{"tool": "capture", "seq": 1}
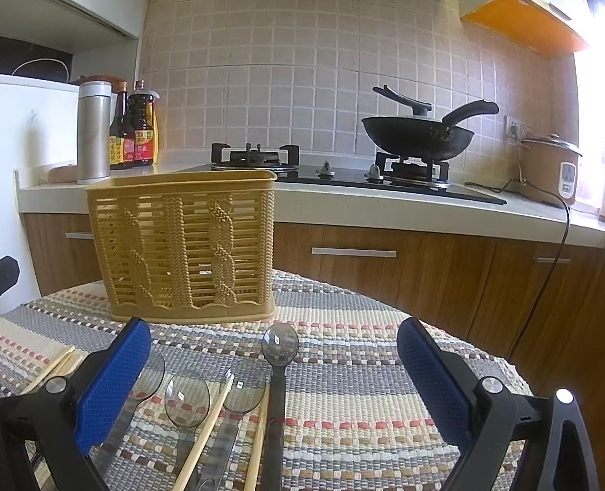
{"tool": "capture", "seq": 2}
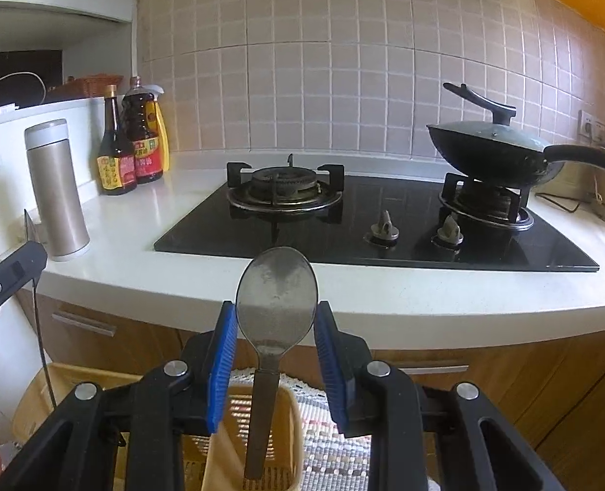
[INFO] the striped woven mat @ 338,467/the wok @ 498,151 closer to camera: The striped woven mat.
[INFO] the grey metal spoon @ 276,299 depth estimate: 0.123 metres.
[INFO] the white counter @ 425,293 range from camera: 0.306 metres.
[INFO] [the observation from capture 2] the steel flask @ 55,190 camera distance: 0.305 metres.
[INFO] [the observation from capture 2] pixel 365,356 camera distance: 0.090 metres.
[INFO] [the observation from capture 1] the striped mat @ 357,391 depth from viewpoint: 0.220 metres.
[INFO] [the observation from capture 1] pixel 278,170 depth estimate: 0.684 metres.
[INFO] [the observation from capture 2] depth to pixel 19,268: 0.108 metres.
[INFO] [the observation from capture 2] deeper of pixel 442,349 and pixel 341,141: Pixel 341,141.
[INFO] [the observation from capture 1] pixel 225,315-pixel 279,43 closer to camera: Pixel 225,315.
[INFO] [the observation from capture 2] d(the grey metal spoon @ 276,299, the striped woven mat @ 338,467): 0.220 metres.
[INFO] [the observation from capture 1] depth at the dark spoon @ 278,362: 0.249 metres.
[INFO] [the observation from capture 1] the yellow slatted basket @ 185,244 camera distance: 0.261 metres.
